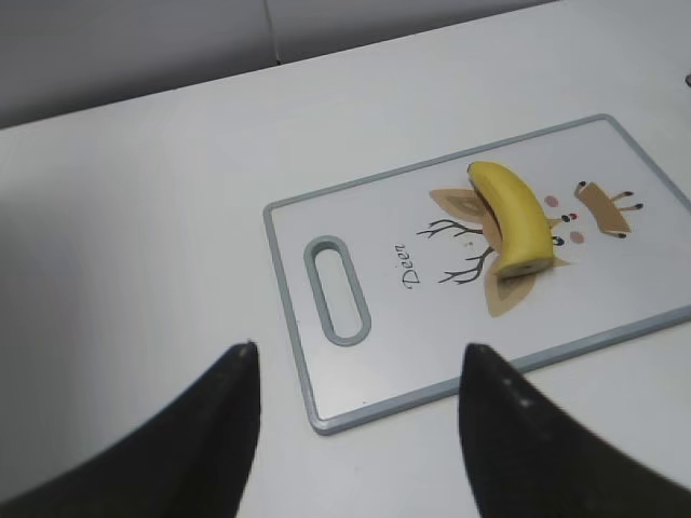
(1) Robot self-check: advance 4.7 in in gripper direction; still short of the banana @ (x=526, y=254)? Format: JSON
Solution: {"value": true}
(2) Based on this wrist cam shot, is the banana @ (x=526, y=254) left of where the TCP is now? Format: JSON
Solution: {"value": false}
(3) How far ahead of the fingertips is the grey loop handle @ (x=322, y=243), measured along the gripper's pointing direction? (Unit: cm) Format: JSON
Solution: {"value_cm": 33.4}
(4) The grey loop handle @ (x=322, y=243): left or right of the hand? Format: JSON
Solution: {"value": "left"}
